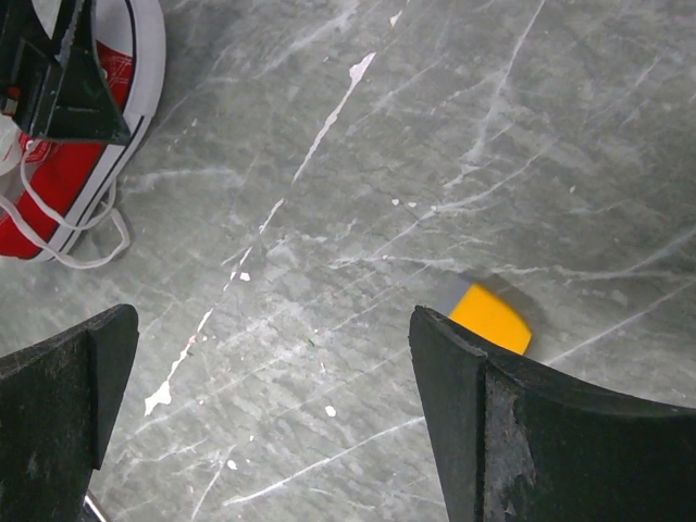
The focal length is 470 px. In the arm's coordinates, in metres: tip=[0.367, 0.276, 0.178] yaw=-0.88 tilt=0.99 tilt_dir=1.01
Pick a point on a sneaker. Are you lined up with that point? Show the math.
Sneaker: at (49, 185)
Spot straight below the gripper: (398, 299)
Gap right in the image ≈ -0.265 m
Gap up in the image ≈ 0.088 m
Image right, in the arm's axes = (cos(yaw), sin(yaw)) = (cos(-0.88), sin(-0.88)) = (0.637, -0.771)
Image up, in the arm's axes = (-sin(yaw), cos(yaw)) = (0.771, 0.637)
Move = gap right × image right + gap up × image up = -0.265 × (0.637, -0.771) + 0.088 × (0.771, 0.637) = (-0.101, 0.260) m
Goal = tip + move = (0.367, 0.276) + (-0.101, 0.260) = (0.266, 0.536) m
Distance to move = √((-0.101)² + 0.260²) = 0.279 m
Lined up (within 0.02 m)? 0.279 ≥ 0.02, so no
